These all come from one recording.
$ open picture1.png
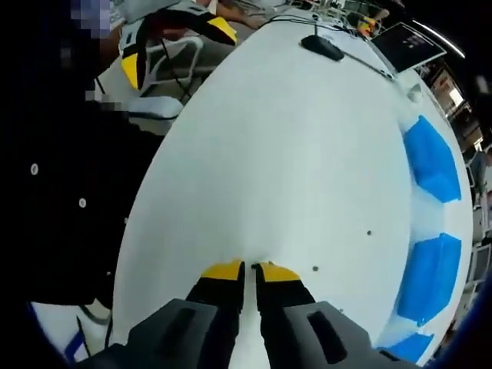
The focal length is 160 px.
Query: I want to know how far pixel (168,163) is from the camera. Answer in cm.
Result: 14.7
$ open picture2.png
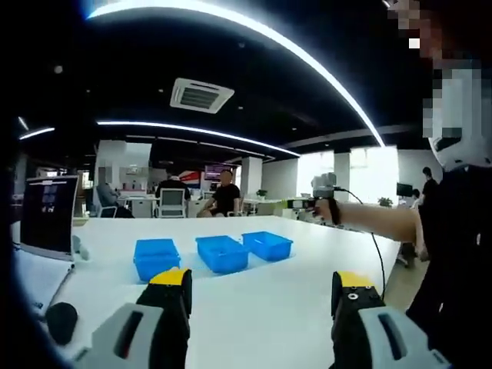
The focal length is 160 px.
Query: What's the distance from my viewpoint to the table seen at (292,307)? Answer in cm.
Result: 25.6
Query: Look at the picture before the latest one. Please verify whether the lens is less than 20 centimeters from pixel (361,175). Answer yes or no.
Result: Yes.
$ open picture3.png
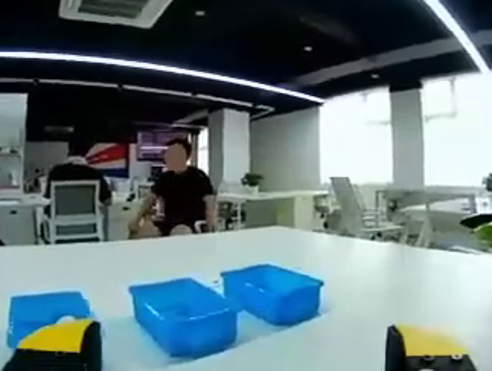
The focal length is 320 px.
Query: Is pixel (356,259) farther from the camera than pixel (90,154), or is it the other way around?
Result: pixel (90,154)
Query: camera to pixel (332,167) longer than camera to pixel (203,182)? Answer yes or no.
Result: Yes.
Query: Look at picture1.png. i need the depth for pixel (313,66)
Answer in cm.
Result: 21.3
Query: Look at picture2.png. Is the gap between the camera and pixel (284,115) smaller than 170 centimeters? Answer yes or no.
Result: No.
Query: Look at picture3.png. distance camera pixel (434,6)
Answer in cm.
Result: 219.2
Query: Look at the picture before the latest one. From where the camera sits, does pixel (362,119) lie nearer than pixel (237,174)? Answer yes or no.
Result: Yes.
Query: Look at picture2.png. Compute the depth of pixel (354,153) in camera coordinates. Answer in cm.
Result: 429.4
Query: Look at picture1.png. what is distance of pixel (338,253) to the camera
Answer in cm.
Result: 12.4
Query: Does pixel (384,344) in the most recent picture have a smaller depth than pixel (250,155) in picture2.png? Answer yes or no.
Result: Yes.
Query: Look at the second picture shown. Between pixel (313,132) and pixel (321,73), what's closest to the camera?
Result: pixel (321,73)
